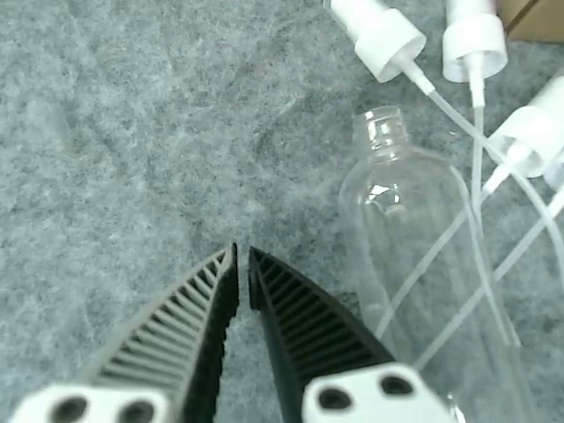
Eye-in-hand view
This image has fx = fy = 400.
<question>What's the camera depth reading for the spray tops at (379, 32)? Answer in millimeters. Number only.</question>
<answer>148</answer>
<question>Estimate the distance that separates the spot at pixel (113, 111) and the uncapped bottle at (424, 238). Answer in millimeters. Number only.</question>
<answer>131</answer>
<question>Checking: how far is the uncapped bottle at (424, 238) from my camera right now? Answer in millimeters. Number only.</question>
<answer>146</answer>
